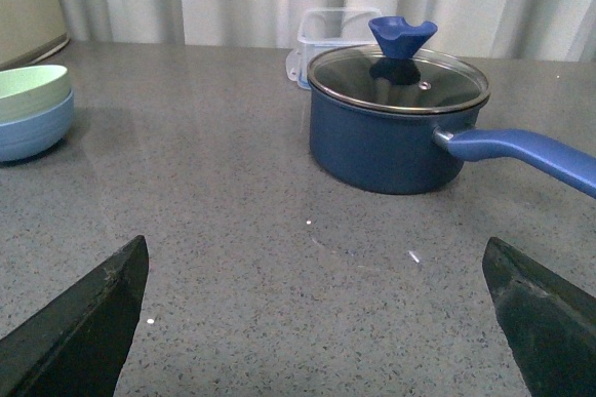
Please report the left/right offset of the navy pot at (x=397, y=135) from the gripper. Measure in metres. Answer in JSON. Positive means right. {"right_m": 0.095}
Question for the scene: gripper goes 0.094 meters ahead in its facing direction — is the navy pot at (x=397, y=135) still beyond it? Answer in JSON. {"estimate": true}
